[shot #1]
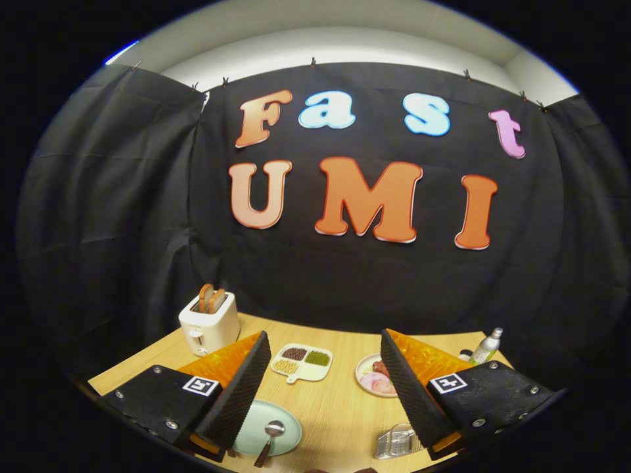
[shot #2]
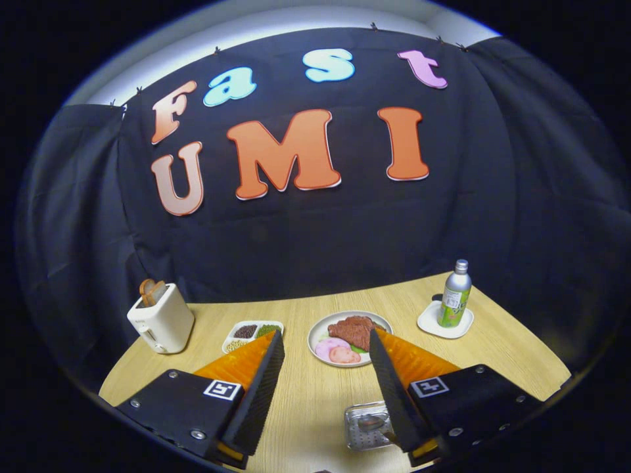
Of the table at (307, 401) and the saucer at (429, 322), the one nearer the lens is the table.
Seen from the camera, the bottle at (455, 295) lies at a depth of 38 centimeters.
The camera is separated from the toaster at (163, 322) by 43 centimeters.
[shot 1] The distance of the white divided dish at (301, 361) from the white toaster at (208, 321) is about 30 centimeters.
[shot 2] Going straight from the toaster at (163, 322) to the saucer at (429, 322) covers 71 centimeters.
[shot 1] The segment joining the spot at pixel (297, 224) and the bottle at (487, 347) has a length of 82 centimeters.
